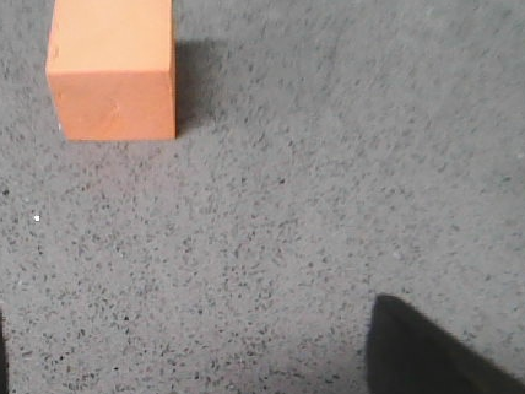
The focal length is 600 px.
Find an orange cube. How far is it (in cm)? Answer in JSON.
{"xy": [111, 48], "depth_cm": 30.0}
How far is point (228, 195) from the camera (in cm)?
32.1
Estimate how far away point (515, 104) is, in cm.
34.7
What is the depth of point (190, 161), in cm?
33.4
